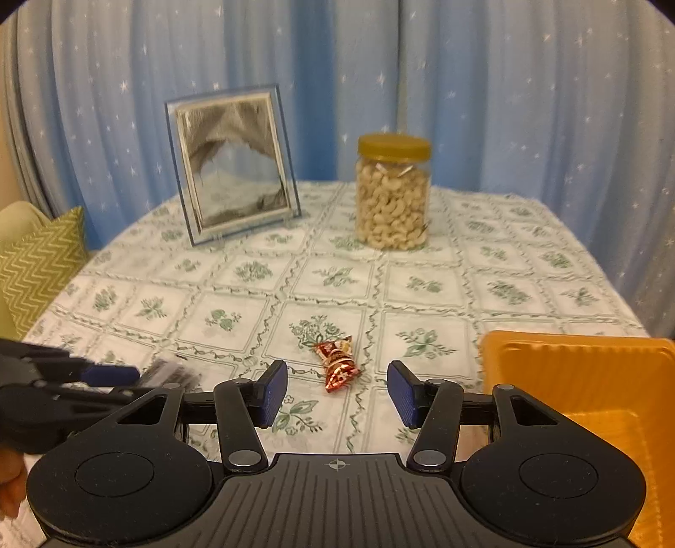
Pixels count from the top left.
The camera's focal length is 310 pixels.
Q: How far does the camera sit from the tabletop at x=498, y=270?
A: About 0.355 m from the camera.
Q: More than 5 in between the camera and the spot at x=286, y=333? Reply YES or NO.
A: YES
